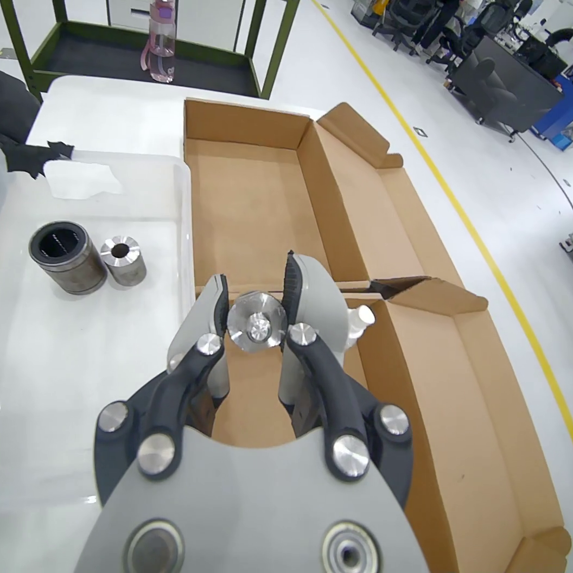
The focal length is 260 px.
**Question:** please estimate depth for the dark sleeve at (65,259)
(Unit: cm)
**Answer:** The depth is 23.8 cm.

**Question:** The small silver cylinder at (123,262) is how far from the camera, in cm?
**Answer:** About 27.0 cm from the camera.

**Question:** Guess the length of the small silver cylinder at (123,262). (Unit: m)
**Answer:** Approximately 0.060 m.

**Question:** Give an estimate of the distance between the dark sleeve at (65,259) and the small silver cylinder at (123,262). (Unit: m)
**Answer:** Somewhere around 0.050 m.

